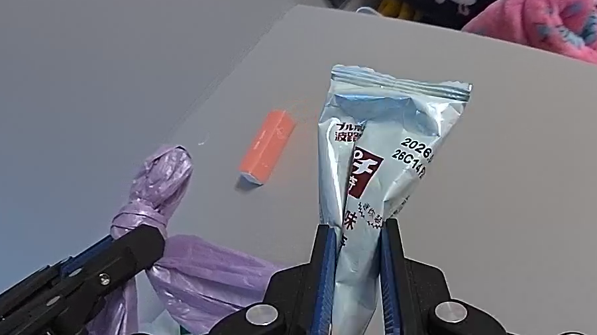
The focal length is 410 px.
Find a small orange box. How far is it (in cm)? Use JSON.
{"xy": [277, 126], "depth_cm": 34.8}
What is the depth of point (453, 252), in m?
0.231
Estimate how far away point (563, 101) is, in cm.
25.2
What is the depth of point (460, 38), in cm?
33.4
